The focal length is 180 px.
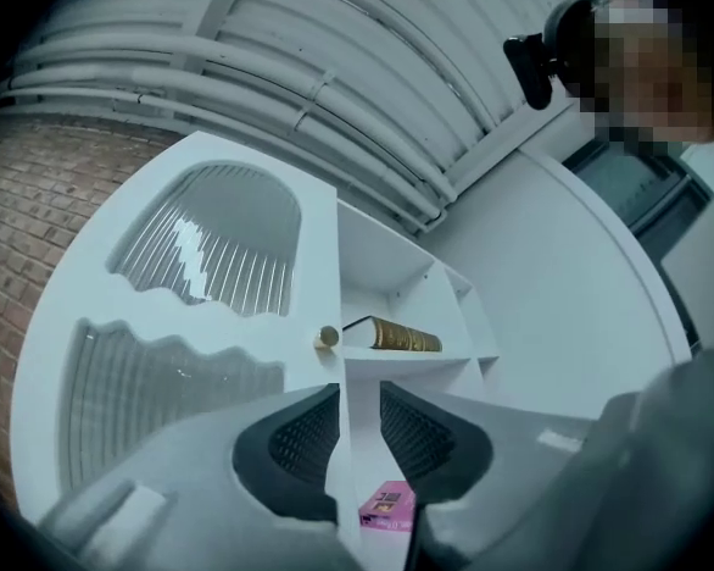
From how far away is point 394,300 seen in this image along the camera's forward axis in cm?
68.7

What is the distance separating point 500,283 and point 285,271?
1.143 meters

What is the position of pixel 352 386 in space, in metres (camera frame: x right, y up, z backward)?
(-0.013, -0.261, -0.440)

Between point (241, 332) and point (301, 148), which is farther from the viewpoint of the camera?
point (301, 148)

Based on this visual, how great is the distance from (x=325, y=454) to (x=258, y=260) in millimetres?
189

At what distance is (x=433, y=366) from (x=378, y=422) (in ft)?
0.715

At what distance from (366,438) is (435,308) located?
417 mm

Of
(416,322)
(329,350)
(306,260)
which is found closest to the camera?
(329,350)

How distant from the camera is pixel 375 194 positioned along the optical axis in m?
1.019

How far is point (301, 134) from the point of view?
725 millimetres

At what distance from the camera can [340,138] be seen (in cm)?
73.6

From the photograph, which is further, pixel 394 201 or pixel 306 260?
pixel 394 201

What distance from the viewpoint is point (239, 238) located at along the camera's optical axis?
19.2cm

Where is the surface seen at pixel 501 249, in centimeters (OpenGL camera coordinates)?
(87.1, 22.6, -93.2)

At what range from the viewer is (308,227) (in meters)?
0.256

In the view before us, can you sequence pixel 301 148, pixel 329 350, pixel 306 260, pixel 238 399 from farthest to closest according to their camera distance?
pixel 301 148
pixel 306 260
pixel 329 350
pixel 238 399

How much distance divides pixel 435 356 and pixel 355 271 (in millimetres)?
360

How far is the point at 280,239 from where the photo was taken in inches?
8.70

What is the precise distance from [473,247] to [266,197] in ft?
4.095

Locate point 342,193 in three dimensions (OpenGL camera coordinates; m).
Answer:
(-0.090, 0.577, -1.090)

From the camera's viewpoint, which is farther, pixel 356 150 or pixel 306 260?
pixel 356 150

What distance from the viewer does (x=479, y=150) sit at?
40.14 inches

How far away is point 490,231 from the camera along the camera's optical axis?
101.1cm
